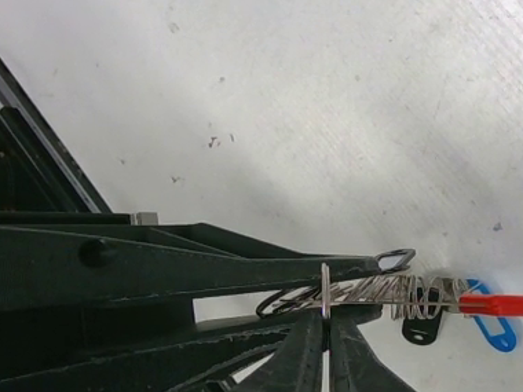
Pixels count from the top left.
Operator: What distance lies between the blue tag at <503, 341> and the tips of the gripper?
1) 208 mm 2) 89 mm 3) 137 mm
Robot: 1
